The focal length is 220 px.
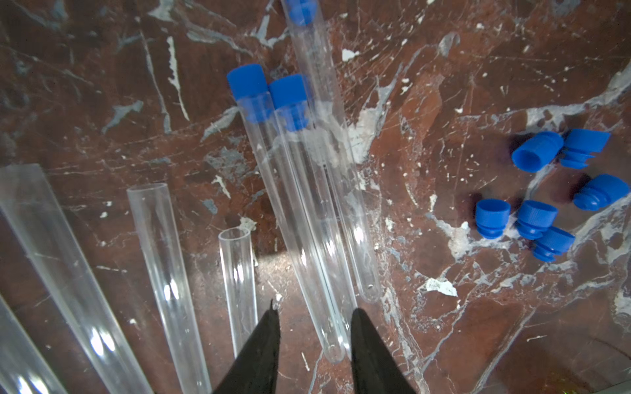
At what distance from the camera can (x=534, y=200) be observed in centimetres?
14.3

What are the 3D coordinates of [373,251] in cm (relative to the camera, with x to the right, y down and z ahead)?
(3.5, 3.1, 13.3)

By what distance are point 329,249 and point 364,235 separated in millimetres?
22

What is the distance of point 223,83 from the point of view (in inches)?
4.00

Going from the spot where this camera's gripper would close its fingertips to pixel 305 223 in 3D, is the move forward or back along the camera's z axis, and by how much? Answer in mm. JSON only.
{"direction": "forward", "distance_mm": 25}

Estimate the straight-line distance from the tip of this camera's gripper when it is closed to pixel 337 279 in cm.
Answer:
4.0

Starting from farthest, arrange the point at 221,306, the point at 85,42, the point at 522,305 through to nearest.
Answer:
the point at 522,305 → the point at 221,306 → the point at 85,42

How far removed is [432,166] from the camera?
12.7cm

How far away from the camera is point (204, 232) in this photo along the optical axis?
11.6 centimetres

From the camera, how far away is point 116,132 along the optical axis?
0.327 feet

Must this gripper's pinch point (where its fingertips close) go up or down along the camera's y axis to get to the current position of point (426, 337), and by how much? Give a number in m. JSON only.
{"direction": "down", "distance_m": 0.044}

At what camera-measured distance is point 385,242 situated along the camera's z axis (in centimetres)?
13.4

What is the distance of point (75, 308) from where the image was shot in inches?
4.54

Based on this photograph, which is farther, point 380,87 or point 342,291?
point 342,291

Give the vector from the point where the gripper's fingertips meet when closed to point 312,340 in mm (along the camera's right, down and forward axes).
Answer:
(-1, 38, 48)

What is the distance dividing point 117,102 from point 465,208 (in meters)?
0.190

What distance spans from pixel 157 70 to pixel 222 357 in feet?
0.495

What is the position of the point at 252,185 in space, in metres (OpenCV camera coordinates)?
(-0.032, -0.005, 0.114)

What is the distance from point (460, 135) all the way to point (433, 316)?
0.114 m

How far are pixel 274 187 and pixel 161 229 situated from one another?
0.061m

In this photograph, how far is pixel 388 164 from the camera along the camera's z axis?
0.123 metres

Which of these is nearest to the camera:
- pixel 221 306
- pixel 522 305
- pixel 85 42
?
pixel 85 42

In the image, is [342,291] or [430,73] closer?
[430,73]

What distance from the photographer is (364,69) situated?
4.29 inches

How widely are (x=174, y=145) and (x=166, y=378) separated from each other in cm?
13.2

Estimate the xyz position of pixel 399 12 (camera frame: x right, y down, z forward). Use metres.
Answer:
(0.040, -0.082, 0.105)

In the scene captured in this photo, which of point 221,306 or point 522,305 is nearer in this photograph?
point 221,306
